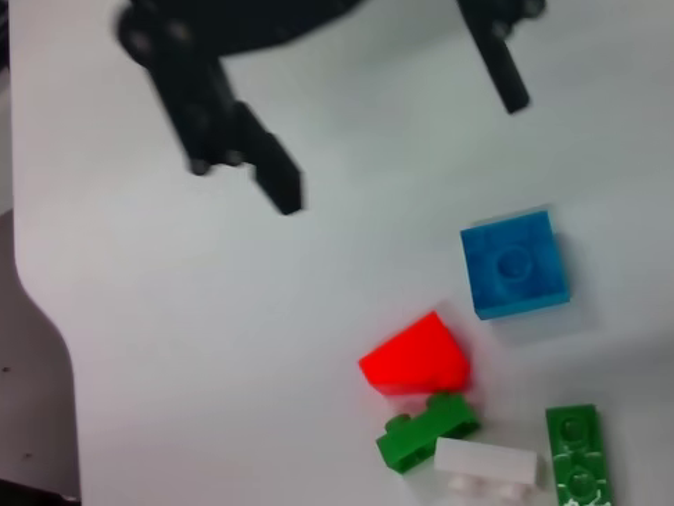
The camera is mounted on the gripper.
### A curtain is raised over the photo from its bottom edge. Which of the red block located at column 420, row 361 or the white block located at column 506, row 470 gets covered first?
the white block

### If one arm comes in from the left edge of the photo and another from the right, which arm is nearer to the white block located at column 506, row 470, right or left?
right

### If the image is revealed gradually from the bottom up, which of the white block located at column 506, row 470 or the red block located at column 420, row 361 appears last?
the red block

